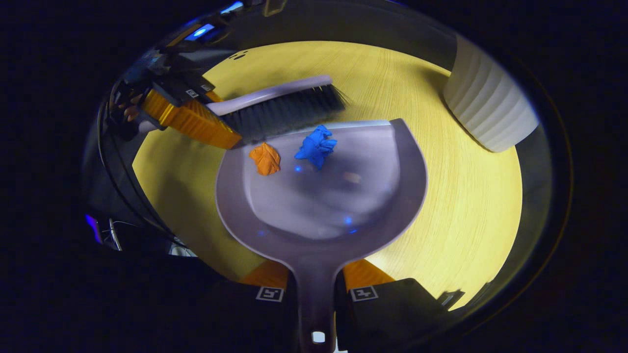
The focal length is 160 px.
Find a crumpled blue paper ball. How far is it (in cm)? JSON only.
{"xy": [316, 146], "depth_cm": 15.6}
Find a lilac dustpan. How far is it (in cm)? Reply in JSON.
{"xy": [338, 196], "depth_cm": 14.5}
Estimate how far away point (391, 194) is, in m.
0.137
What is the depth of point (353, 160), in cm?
15.3
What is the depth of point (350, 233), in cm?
13.5
